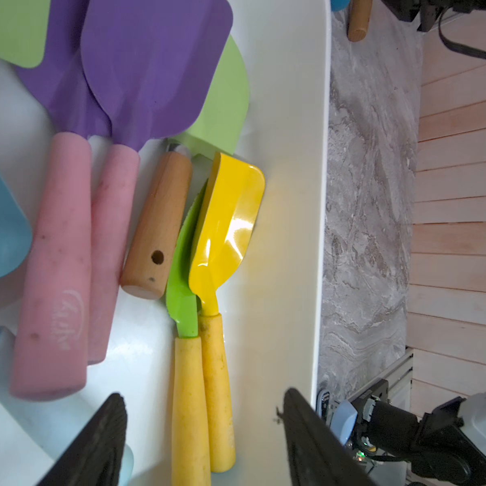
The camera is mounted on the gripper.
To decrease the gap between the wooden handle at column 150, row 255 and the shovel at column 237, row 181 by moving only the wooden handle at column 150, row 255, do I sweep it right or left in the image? right
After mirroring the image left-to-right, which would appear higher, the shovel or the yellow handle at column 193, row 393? the shovel
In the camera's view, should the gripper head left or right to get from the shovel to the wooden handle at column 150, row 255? left
